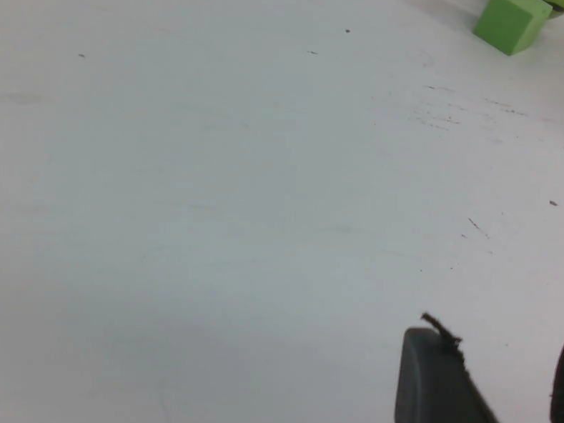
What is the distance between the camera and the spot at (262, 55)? The camera is 0.382 m from the spot at (262, 55).
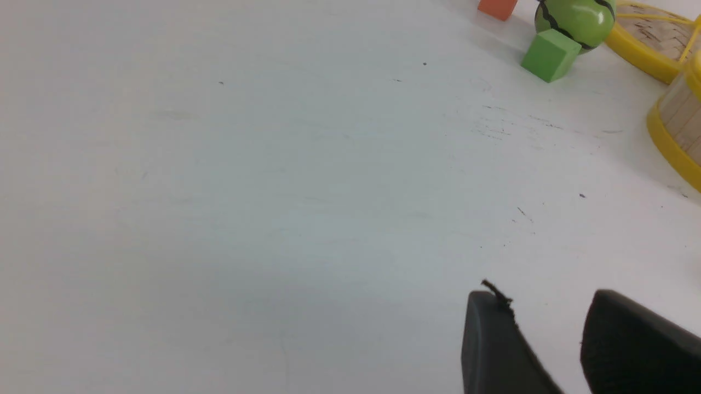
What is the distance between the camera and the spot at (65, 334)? The camera is 0.194 m from the spot at (65, 334).
